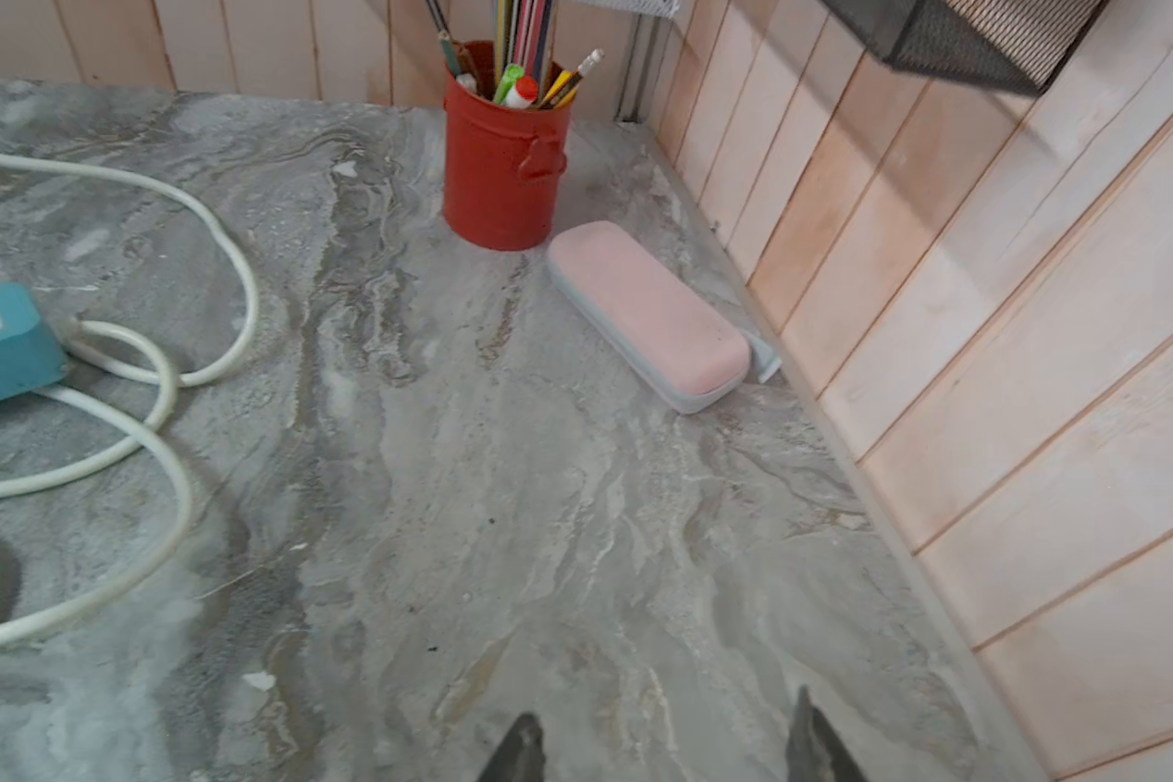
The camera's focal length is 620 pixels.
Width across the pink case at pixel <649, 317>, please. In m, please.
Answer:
0.074
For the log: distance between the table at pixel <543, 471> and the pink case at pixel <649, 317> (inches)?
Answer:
5.1
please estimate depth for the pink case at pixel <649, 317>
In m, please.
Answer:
0.450
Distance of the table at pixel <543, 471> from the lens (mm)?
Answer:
393
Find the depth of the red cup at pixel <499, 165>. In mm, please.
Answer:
455
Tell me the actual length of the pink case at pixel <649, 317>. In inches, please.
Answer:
7.0
